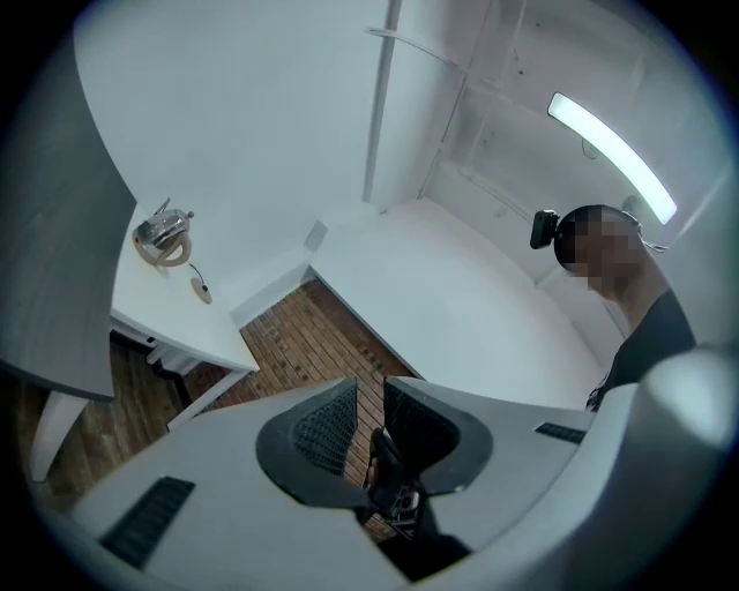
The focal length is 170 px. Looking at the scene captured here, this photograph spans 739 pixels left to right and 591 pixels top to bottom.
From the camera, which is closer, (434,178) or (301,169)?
(301,169)

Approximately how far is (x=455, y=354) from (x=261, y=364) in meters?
1.270

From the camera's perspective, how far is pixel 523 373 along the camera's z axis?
1014mm

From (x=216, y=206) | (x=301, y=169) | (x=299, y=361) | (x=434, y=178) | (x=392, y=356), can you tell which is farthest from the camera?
(x=434, y=178)

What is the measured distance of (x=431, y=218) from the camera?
5.836 feet

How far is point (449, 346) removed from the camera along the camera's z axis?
3.489ft

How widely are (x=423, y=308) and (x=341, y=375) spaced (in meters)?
0.710

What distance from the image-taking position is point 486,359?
1045 millimetres

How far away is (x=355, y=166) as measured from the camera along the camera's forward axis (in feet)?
3.641

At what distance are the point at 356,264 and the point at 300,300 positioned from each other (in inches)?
19.68

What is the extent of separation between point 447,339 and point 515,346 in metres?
0.659

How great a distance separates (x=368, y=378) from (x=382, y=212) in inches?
59.85

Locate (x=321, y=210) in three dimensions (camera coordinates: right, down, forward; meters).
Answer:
(-0.349, -0.607, 1.199)

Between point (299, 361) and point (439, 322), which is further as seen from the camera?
point (439, 322)

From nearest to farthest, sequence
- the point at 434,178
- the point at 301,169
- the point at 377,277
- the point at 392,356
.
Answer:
the point at 301,169 → the point at 392,356 → the point at 377,277 → the point at 434,178

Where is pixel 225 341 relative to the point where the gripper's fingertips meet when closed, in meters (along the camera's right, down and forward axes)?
(-0.656, 0.169, 0.535)

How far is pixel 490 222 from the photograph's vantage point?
1.614 meters

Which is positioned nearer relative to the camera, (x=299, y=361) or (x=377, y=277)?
(x=299, y=361)

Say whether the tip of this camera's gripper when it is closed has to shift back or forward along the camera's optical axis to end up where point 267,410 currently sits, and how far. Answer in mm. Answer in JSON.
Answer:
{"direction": "back", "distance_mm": 44}

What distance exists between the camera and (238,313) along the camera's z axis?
100.1 cm

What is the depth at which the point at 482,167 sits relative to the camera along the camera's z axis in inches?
57.79

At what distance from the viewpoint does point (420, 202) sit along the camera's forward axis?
6.314 ft

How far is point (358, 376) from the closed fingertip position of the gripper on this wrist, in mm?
1054

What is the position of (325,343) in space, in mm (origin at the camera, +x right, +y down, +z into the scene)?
(-293, 344, 1124)

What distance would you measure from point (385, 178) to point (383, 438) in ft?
5.360

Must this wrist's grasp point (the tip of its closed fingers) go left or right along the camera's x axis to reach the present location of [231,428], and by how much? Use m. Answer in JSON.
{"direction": "left", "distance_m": 0.063}

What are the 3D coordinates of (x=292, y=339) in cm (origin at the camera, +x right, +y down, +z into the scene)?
(-51.4, 32.4, 110.2)
